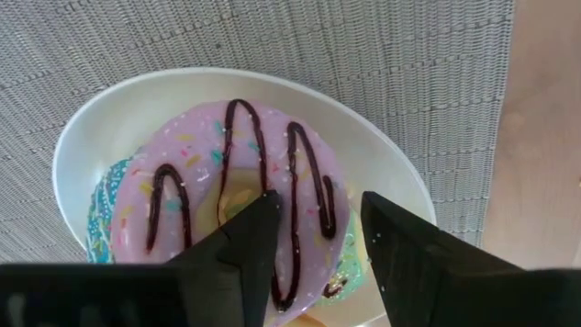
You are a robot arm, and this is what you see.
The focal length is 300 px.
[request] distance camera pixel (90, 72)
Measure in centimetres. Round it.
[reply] About 14cm.
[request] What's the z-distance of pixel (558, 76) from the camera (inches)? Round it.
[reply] The camera is 5in from pixel (558, 76).
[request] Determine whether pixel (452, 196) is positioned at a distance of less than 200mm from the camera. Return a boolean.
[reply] true
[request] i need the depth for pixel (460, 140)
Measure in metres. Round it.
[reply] Its depth is about 0.14m.
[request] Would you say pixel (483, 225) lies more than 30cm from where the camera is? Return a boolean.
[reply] false
